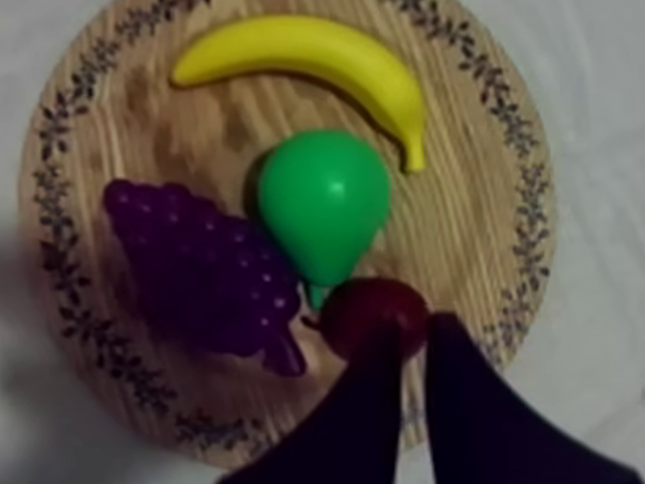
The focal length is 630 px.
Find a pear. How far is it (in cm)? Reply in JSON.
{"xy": [323, 199], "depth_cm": 31.4}
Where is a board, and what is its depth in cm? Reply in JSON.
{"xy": [487, 214], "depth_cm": 39.6}
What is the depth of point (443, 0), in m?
0.406
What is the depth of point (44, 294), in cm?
30.5
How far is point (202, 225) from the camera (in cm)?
30.7
